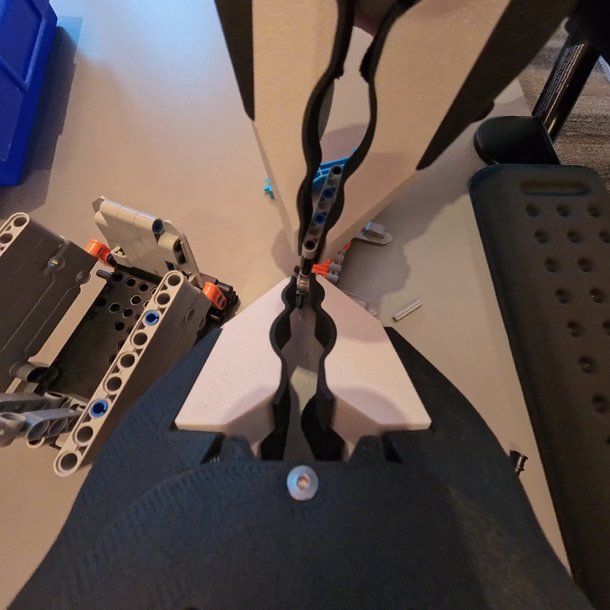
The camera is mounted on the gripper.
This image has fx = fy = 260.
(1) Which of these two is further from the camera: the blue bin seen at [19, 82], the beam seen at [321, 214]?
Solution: The blue bin.
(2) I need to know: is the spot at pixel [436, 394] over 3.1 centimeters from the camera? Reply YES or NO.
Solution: YES.
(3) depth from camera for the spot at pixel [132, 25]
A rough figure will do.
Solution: 24 centimeters.
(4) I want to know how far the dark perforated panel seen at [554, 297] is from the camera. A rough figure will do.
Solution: 16 centimeters.
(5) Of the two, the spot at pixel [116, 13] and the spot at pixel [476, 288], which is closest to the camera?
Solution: The spot at pixel [476, 288].
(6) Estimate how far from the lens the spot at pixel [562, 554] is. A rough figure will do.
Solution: 14 centimeters.
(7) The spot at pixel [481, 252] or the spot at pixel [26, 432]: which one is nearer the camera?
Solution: The spot at pixel [26, 432].
